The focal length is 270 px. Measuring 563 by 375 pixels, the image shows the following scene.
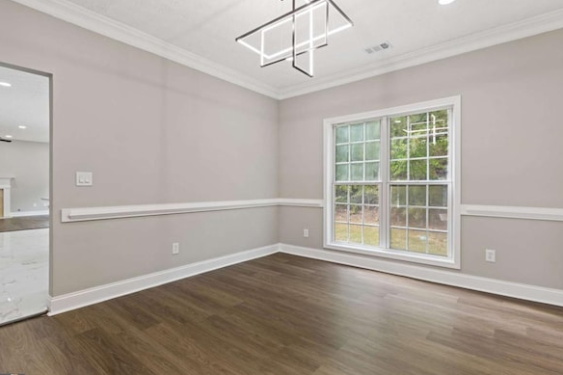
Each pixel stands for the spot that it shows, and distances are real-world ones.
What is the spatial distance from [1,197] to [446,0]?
13025 millimetres

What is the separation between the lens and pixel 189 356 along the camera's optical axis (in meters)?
1.84

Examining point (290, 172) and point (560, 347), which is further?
point (290, 172)

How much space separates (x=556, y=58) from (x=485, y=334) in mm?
2746

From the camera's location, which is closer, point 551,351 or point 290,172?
point 551,351

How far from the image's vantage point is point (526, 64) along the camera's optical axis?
9.56ft

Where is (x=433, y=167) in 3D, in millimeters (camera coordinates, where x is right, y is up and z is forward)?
(1925, 255, 3534)

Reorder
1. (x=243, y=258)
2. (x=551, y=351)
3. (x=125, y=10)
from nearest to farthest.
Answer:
(x=551, y=351), (x=125, y=10), (x=243, y=258)

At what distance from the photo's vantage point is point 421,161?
3.61 meters

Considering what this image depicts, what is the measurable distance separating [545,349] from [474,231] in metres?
1.36

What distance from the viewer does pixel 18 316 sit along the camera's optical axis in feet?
7.43

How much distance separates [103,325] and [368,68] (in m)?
4.21

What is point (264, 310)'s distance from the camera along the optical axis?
255 cm

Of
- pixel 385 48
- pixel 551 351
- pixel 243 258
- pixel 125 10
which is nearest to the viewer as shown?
pixel 551 351

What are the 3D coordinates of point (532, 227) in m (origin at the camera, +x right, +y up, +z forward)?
(2.57, -0.42, 2.88)

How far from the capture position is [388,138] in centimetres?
385

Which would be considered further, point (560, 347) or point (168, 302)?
point (168, 302)

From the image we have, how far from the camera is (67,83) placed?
248 cm

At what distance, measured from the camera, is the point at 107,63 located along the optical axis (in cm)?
274

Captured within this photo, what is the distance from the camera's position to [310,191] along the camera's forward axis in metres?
4.52

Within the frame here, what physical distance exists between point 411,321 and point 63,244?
321 cm

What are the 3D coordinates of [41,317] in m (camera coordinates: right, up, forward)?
(-2.10, -1.14, 2.30)

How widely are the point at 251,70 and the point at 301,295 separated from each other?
313 centimetres
